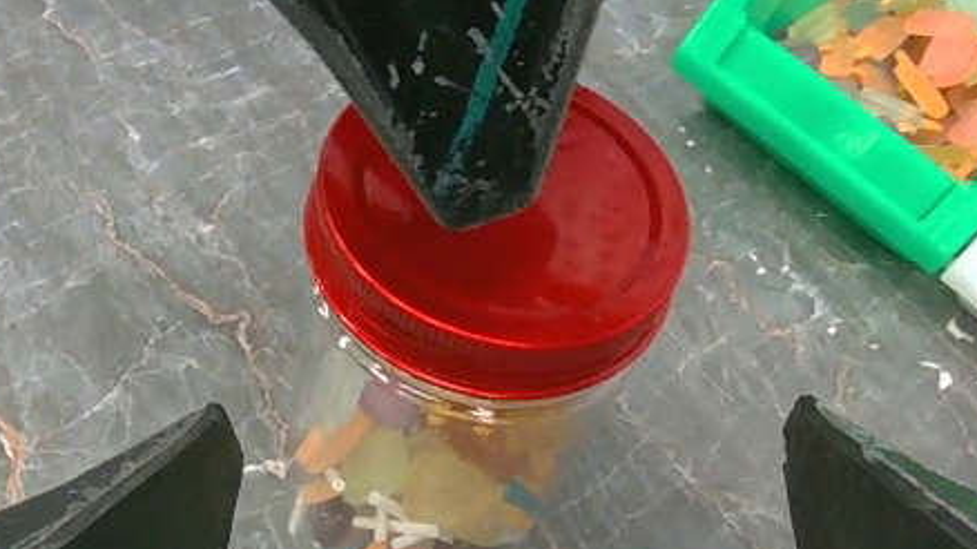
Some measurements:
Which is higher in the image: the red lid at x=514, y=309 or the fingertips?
the red lid at x=514, y=309
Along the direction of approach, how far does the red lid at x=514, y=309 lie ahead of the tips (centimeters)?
1 cm
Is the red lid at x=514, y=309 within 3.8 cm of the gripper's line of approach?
yep
